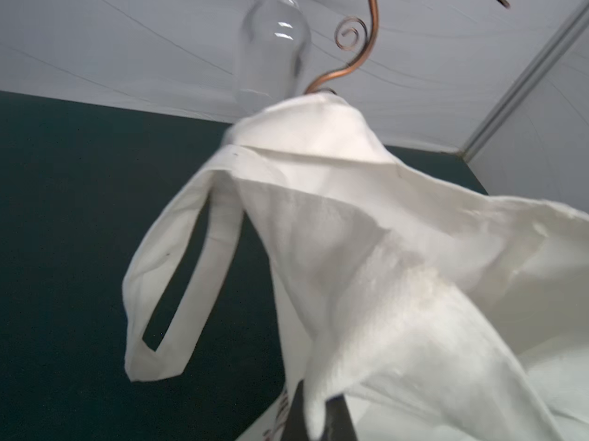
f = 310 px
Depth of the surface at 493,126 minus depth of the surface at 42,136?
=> about 12.3 inches
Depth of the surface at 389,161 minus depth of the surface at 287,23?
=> about -5.1 inches
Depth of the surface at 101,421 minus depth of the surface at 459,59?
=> about -13.0 inches
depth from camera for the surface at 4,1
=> about 15.7 inches
